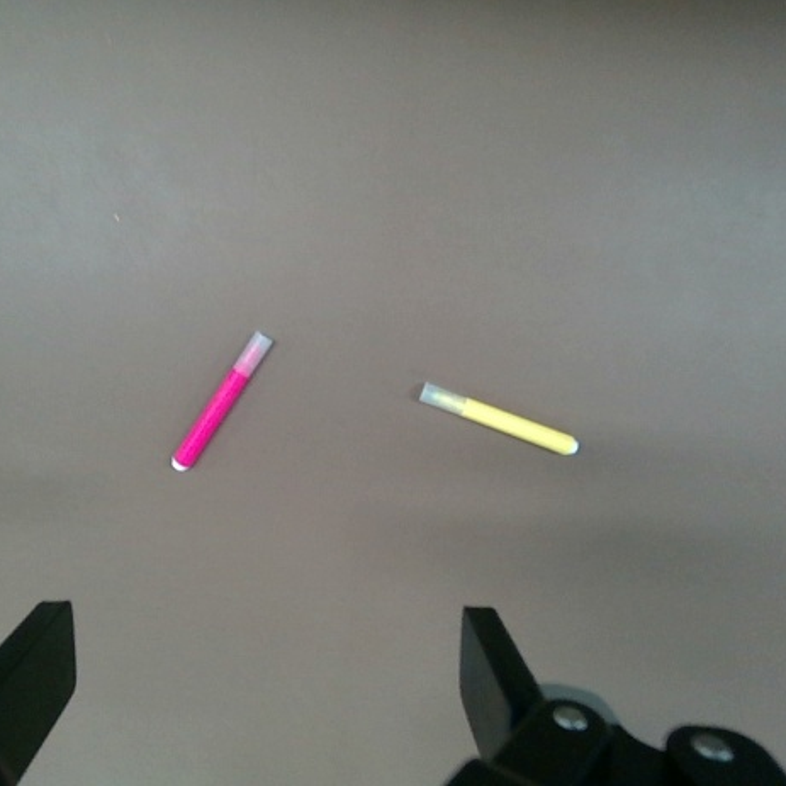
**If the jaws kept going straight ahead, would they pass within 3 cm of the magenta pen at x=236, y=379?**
No.

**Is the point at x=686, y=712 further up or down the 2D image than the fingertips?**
Down.

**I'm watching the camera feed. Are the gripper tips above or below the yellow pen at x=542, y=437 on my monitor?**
Below.

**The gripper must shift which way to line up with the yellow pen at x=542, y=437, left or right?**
Right.

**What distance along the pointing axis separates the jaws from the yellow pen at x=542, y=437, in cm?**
36.5 cm.

